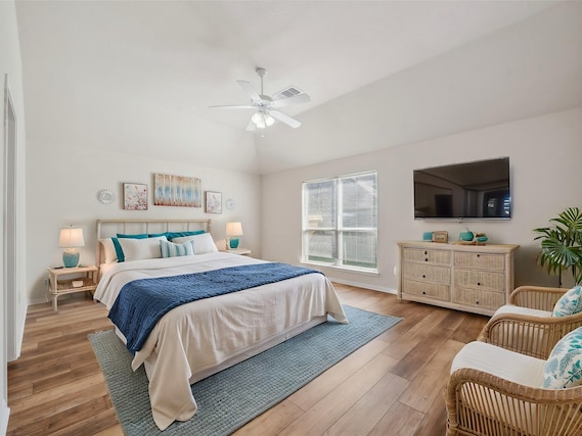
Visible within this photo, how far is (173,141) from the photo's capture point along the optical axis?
15.7 ft

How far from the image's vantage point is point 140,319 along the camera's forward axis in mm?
2167

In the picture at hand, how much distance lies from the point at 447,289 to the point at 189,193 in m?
4.65

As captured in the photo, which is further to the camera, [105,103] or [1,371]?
[105,103]

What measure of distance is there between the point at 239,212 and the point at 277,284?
147 inches

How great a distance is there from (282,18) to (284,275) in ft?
7.99

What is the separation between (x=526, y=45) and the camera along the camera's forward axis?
2524 millimetres

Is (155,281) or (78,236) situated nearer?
(155,281)

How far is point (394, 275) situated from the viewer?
4354 mm

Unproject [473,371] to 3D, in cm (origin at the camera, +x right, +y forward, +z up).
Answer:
(82, 120, -69)

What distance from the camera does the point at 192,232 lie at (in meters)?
4.96

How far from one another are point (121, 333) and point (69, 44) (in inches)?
116

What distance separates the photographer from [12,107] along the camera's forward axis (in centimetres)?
218

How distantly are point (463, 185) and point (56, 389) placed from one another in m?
4.62

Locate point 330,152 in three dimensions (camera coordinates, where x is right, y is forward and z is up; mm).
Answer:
(735, 4950, 1193)

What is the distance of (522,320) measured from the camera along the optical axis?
1763 millimetres

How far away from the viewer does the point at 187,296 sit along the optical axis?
2.22m

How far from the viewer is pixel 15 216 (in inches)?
96.2

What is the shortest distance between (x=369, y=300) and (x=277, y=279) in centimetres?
187

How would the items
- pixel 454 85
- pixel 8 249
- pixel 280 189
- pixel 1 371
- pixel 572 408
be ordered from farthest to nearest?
1. pixel 280 189
2. pixel 454 85
3. pixel 8 249
4. pixel 1 371
5. pixel 572 408

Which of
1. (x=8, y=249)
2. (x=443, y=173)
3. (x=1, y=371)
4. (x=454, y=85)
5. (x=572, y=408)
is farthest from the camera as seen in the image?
(x=443, y=173)

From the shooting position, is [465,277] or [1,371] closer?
[1,371]

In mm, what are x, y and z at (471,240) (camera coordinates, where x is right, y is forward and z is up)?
(2324, 3455, -291)
